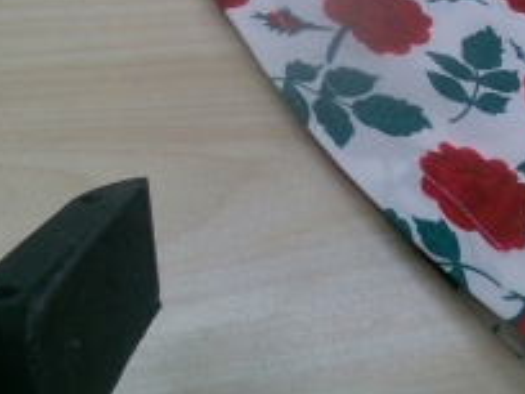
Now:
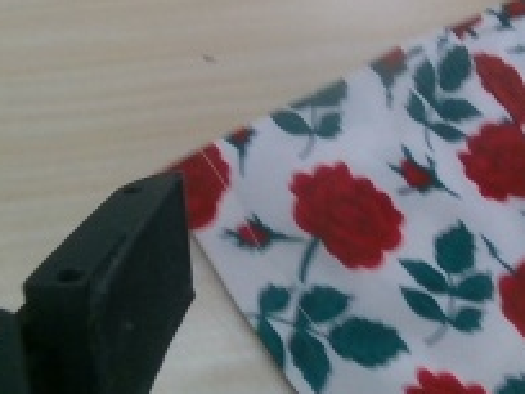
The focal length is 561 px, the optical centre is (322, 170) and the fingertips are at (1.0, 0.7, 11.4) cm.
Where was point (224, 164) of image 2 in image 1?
out of view
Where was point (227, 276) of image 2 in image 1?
[257, 48]
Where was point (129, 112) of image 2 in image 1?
out of view
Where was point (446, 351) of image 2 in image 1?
[470, 128]
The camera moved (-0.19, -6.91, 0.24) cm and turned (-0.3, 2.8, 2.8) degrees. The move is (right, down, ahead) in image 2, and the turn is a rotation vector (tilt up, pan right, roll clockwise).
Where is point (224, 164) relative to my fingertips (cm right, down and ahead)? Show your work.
Same point in image 1: out of view, so can't triangulate
Depth by eye ~ 18.9 cm
Right of the camera = (x - centre x) * depth / focal length = (224 - 322) * 18.9 / 561 = -3.3 cm
Down from the camera = (y - centre y) * depth / focal length = (164 - 170) * 18.9 / 561 = -0.2 cm
From the fingertips = (right, down, depth) - fingertips = (-3.3, -0.2, 18.9) - (1.0, 0.7, 11.4) = (-4.3, -0.9, 7.5) cm
Between the fingers? no
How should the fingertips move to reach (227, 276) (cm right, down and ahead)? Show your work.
Same point in image 1: (257, 48)
Lens distortion: small
With the camera's turn undone = (257, 48) rotated by (0.3, -2.8, -2.8) degrees = (223, 48)
Disparity in y = 48 - 276 = -228 px
Pixels from centre = 48 - 170 = -122 px
Depth = (focal length * move down - pixels from centre * move ahead) / disparity = (561 * (-6.91) - (-122) * 0.24) / (-228) = (-3876.51 - (-29.28)) / (-228) = -3847.23 / (-228) = 16.9 cm
Right of the camera = (x - centre x) * depth / focal length = (227 - 322) * 16.9 / 561 = -2.9 cm
Down from the camera = (y - centre y) * depth / focal length = (276 - 170) * 16.9 / 561 = 3.2 cm
From the fingertips = (right, down, depth) - fingertips = (-2.9, 3.2, 16.9) - (1.0, 0.7, 11.4) = (-3.9, 2.5, 5.5) cm
Between the fingers? no
